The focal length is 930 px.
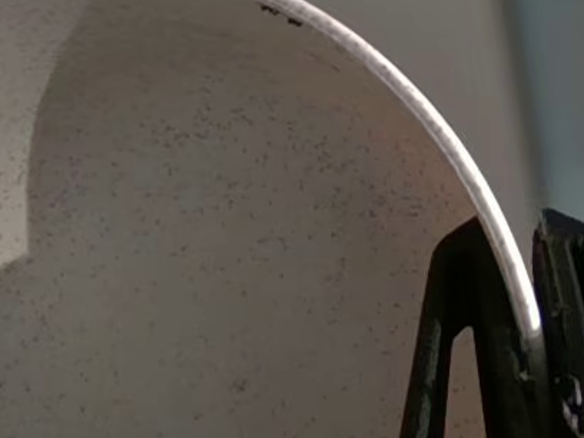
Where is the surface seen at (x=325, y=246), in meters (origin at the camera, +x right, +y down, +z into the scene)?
(0.007, 0.005, 0.170)

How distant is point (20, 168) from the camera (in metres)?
0.183

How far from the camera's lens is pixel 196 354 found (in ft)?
0.592

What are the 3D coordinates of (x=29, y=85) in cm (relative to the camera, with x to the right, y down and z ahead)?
(-4.4, -2.3, 17.4)

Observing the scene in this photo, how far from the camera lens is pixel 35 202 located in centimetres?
18.5

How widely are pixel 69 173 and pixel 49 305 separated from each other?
26 mm

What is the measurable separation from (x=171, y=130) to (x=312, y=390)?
5.3cm

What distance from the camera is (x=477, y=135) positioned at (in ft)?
0.730

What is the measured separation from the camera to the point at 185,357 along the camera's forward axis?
0.595ft

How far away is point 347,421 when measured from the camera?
0.169m

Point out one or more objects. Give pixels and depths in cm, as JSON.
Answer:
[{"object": "cream-white bowl", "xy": [83, 375], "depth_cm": 18.7}]

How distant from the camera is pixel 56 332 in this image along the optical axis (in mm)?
188

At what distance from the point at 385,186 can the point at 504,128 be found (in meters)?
0.069

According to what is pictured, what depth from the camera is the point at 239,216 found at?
17.5 centimetres

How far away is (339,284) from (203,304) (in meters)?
0.027
